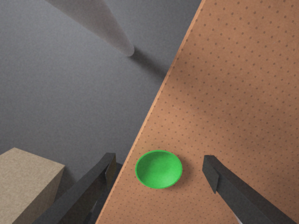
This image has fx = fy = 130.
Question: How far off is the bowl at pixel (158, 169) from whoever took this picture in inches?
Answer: It's roughly 11.4 in from the lens.

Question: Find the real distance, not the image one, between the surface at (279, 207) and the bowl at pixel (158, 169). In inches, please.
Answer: approx 13.2 in

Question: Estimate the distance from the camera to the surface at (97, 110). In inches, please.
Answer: Looks like 42.2 in.

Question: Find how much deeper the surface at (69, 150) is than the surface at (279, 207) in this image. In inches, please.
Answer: About 33.9 in.

